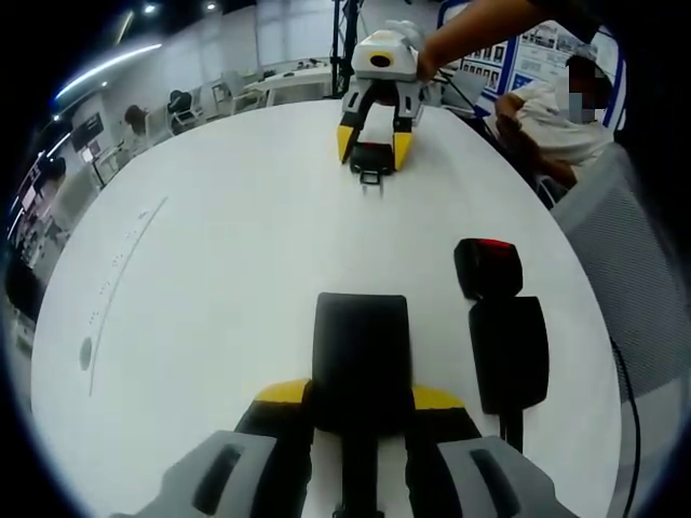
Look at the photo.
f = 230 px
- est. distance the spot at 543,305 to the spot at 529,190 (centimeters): 22.4
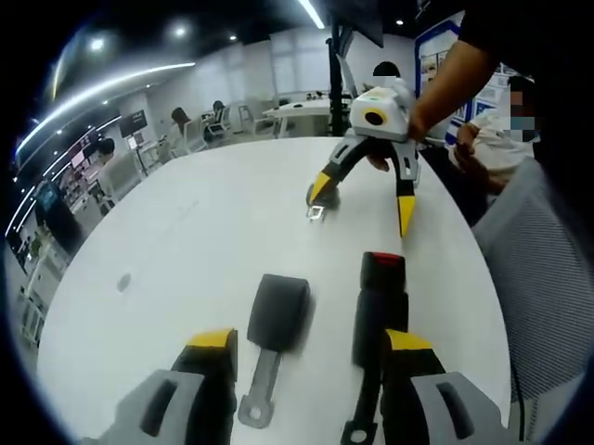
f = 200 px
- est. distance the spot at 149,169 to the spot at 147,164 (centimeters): 14.8
